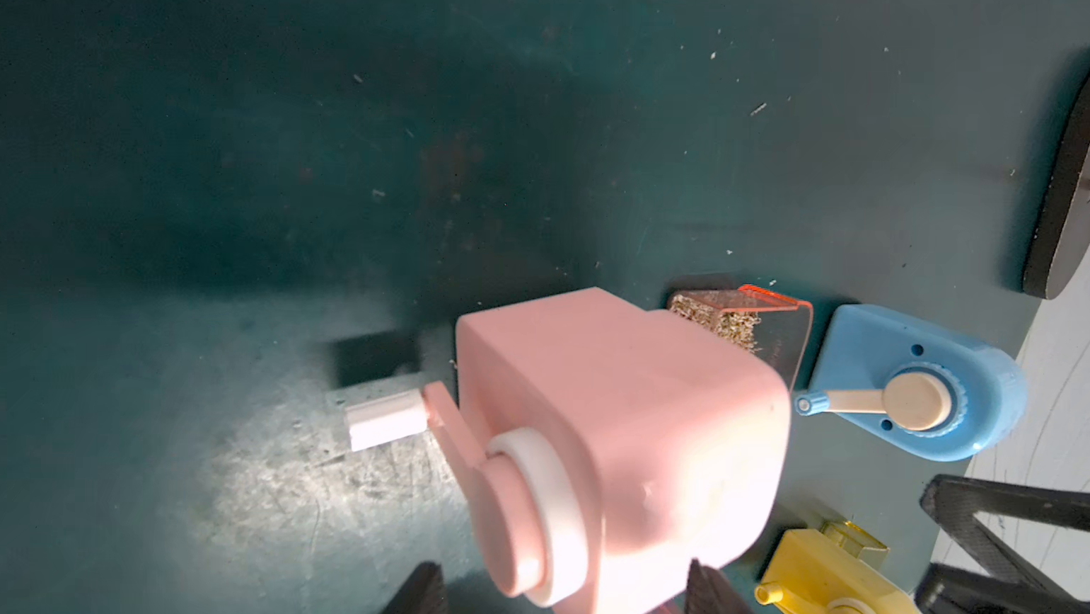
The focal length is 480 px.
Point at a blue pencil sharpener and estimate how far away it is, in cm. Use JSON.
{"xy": [919, 383], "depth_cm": 22.2}
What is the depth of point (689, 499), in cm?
9.6
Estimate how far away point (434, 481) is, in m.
0.157
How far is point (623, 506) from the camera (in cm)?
8.9
